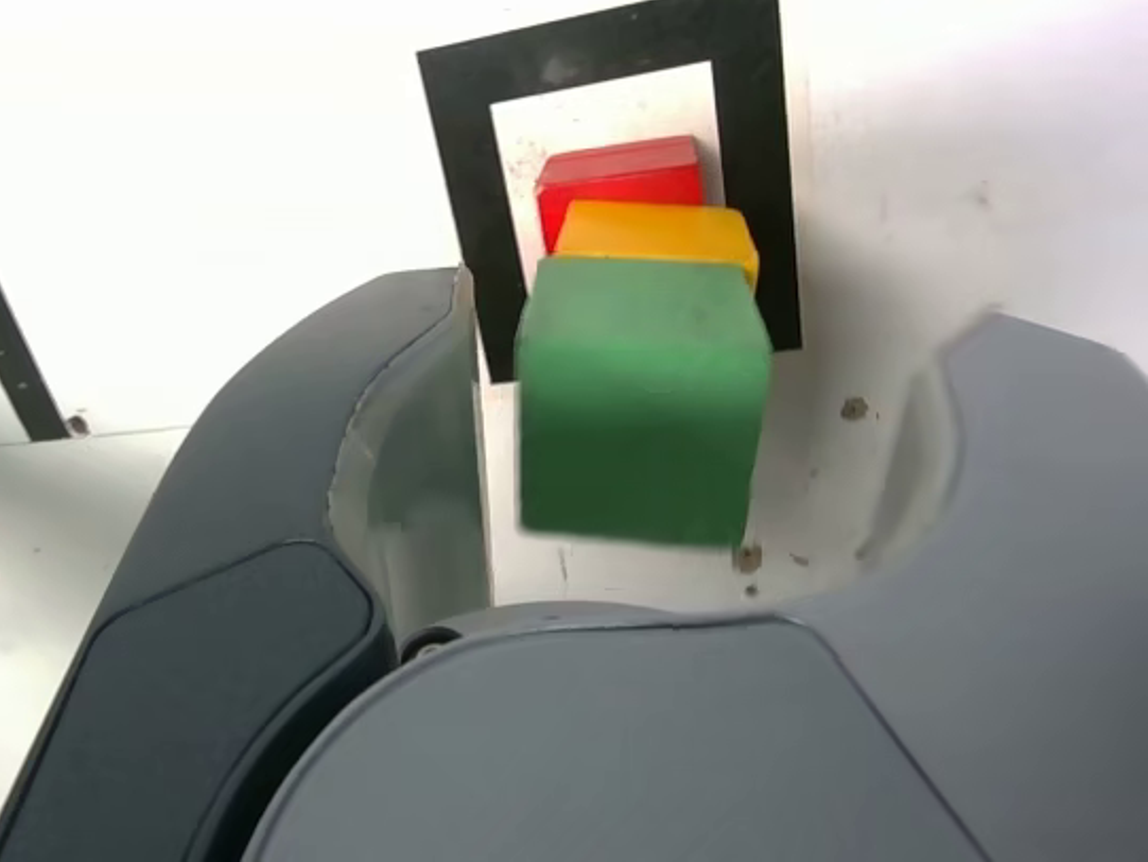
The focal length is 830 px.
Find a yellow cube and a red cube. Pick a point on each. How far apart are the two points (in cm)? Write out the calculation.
Yellow cube: at (599, 226), depth ≈ 18.5 cm
Red cube: at (650, 170), depth ≈ 19.7 cm
Offset in the image plane ≈ 2.1 cm
Depth offset = 19.7 - 18.5 = 1.2 cm
Distance = √(offset in the image plane² + depth offset²) = √(2.1² + 1.2²) = 2.4 cm
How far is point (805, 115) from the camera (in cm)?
22.3
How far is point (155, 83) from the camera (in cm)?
25.4
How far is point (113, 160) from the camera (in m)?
0.267
